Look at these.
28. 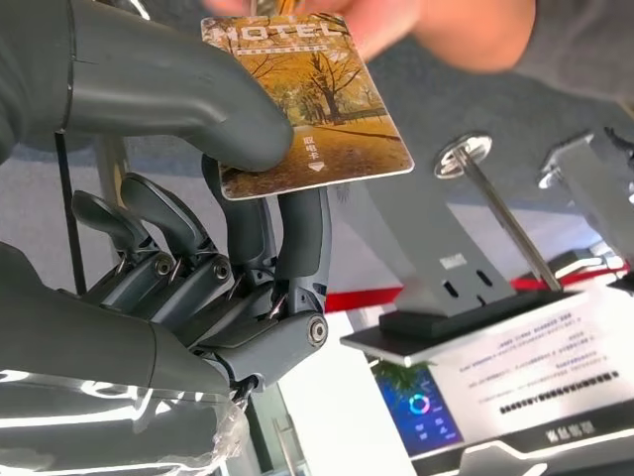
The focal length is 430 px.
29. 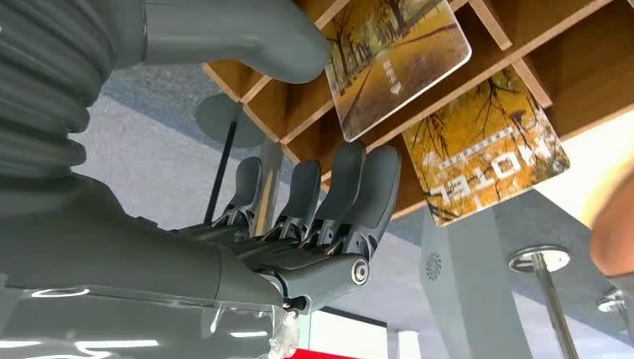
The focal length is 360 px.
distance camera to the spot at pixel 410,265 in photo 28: 100 centimetres
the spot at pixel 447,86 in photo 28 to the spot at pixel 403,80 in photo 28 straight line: 25 centimetres
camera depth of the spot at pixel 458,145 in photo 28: 225 centimetres
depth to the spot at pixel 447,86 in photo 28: 180 centimetres
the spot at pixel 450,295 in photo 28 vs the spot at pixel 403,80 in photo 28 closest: the spot at pixel 450,295 in photo 28
